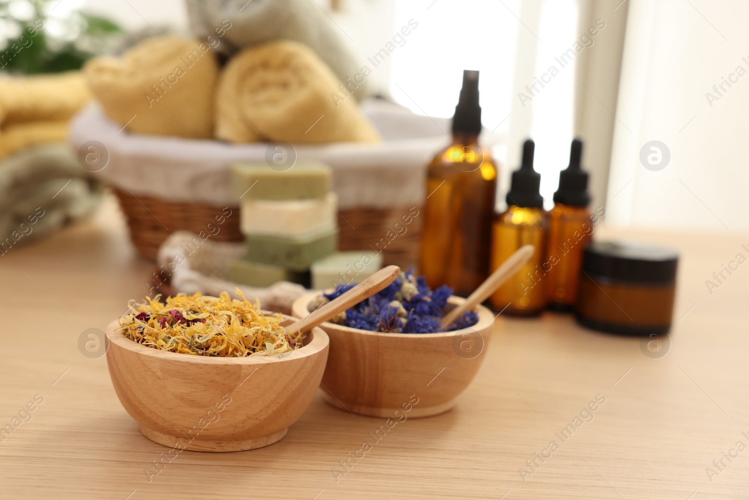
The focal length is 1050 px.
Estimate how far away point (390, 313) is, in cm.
59.7
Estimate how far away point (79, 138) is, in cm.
88.1
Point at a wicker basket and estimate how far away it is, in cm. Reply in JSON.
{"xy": [201, 215], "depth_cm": 83.6}
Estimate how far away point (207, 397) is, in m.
0.537
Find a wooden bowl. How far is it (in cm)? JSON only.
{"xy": [214, 392], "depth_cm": 53.5}
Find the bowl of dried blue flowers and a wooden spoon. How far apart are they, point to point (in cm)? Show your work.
Bowl of dried blue flowers: at (400, 349), depth ≈ 58.5 cm
Wooden spoon: at (348, 298), depth ≈ 57.8 cm
Gap across the image ≈ 4.1 cm
Depth gap = 58.5 - 57.8 = 0.7 cm
Total distance = √(gap across the image² + depth gap²) = √(4.1² + 0.7²) = 4.2 cm
